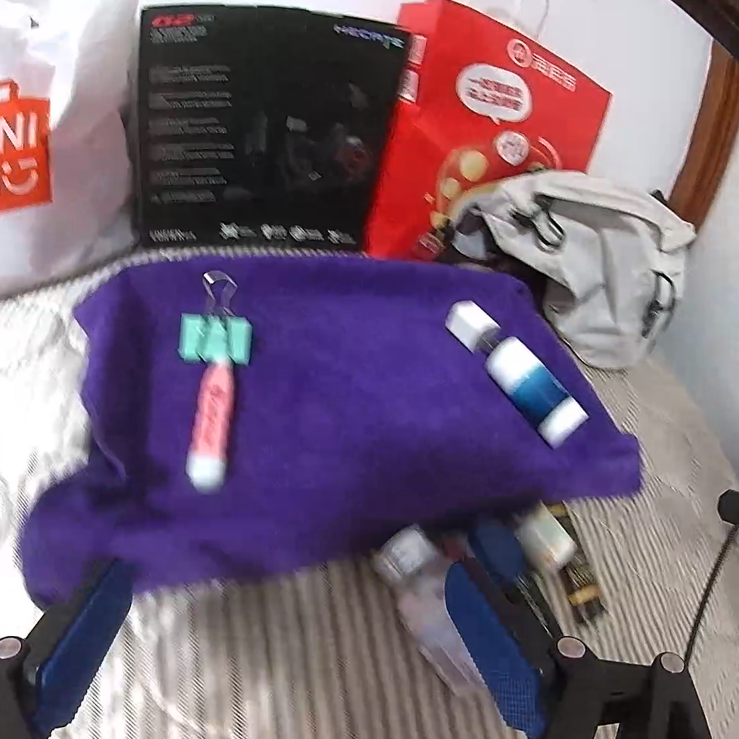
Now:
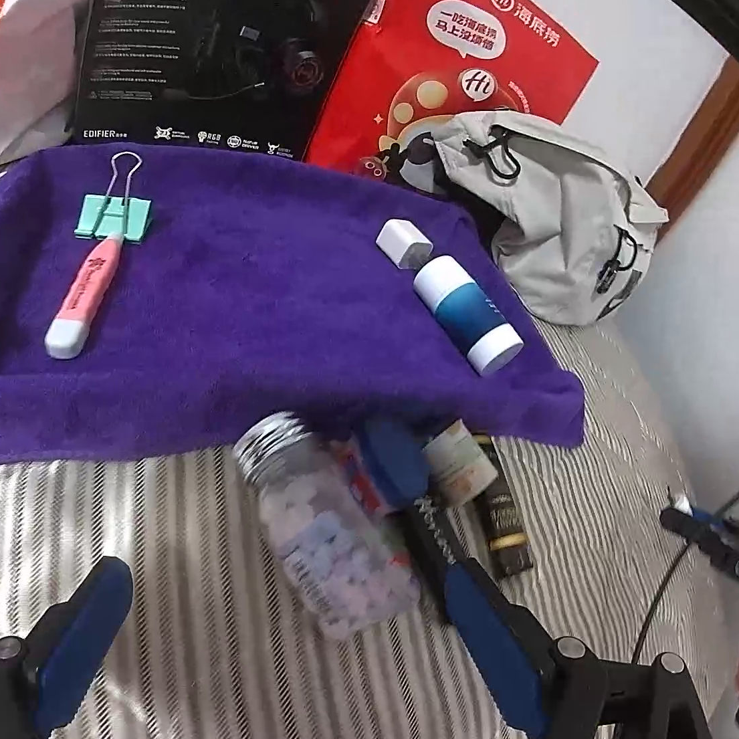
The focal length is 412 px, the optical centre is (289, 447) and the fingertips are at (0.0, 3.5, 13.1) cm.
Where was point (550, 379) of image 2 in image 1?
[613, 446]
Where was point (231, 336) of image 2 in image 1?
[348, 454]
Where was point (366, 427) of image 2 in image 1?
[473, 527]
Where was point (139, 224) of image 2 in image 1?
[243, 345]
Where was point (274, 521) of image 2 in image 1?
[410, 615]
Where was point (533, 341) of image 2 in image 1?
[595, 411]
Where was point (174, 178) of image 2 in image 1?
[260, 290]
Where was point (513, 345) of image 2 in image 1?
[578, 419]
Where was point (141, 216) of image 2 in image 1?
[243, 337]
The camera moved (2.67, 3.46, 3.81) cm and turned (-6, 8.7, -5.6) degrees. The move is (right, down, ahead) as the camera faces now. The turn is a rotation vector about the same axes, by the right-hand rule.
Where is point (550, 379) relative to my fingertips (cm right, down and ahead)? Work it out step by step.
Same point in image 1: (613, 446)
Lens distortion: too large to triangulate
Depth by eye ≈ 21.5 cm
Right of the camera ≈ 16.2 cm
Down from the camera ≈ -4.2 cm
Offset = (right, down, depth) − fingertips = (16.2, -4.2, 21.5) − (0.0, 3.5, 13.1) = (16.2, -7.7, 8.4) cm
Between the fingers? no
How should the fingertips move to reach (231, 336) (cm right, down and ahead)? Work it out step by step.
Same point in image 1: (348, 454)
Lens distortion: small
Corrected for the turn = (348, 454) rotated by (6, -8.7, 5.6) degrees = (286, 414)
Parallax in y = 414 − 336 = 78 px
Pixels from centre = 414 − 447 = -33 px
Depth = (focal length × move down − pixels from centre × move ahead) / parallax = (412 × 3.46 − (-33) × 3.81) / 78 = (1425.52 − (-125.73)) / 78 = 1551.25 / 78 = 19.9 cm
Right of the camera = (x − centre x) × depth / focal length = (231 − 289) × 19.9 / 412 = -2.8 cm
Down from the camera = (y − centre y) × depth / focal length = (336 − 447) × 19.9 / 412 = -5.4 cm
Offset = (right, down, depth) − fingertips = (-2.8, -5.4, 19.9) − (0.0, 3.5, 13.1) = (-2.8, -8.9, 6.8) cm
Between the fingers? no
